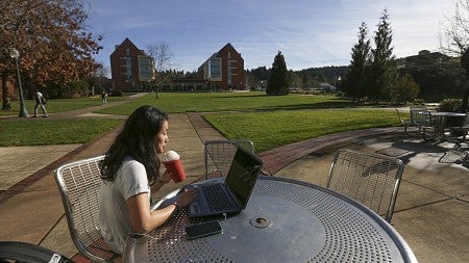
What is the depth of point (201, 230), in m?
1.663
